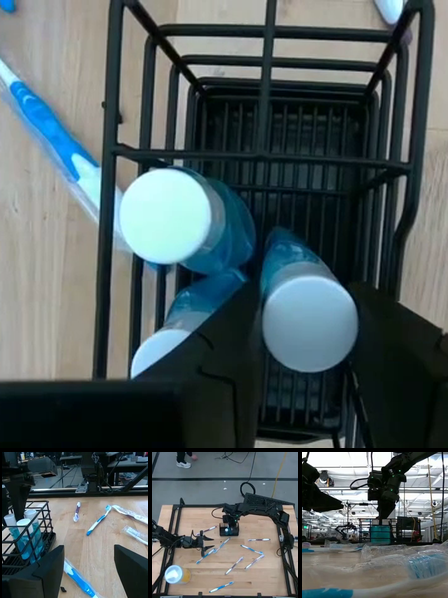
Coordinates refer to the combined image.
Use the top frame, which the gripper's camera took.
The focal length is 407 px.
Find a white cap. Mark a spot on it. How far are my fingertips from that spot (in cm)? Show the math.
Where the fingertips would meet: at (303, 297), depth ≈ 10.9 cm
White cap: at (303, 312), depth ≈ 8.8 cm
Forward = object depth − fingertip depth = 8.8 − 10.9 = -2.1 cm
Right of the fingertips ≈ -0.2 cm
Down from the fingertips ≈ 0.0 cm
Total distance = √(forward² + right² + down²) = √((-2.1)² + (-0.2)² + 0.0²) = 2.1 cm
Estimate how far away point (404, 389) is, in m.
0.068
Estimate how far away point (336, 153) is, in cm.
18.5
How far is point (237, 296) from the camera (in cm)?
9.2
